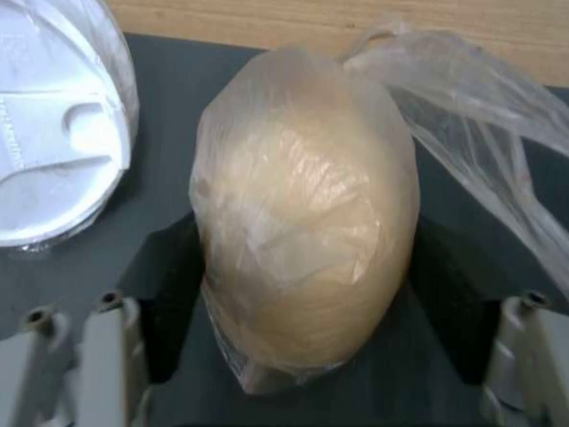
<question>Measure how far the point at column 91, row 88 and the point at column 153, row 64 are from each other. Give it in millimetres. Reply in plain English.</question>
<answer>The point at column 91, row 88 and the point at column 153, row 64 are 90 millimetres apart.</answer>
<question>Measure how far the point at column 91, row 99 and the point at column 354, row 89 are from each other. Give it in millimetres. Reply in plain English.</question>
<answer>The point at column 91, row 99 and the point at column 354, row 89 are 92 millimetres apart.</answer>
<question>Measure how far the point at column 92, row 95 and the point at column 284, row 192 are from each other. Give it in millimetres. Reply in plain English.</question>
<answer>The point at column 92, row 95 and the point at column 284, row 192 are 76 millimetres apart.</answer>
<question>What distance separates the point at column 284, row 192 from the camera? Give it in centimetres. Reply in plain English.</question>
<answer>The point at column 284, row 192 sits 9.2 centimetres from the camera.</answer>
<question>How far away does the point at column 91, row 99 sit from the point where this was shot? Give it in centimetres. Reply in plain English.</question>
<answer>The range from the camera to the point at column 91, row 99 is 10.9 centimetres.</answer>
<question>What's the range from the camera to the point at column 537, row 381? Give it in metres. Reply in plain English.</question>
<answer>The camera is separated from the point at column 537, row 381 by 0.071 metres.</answer>
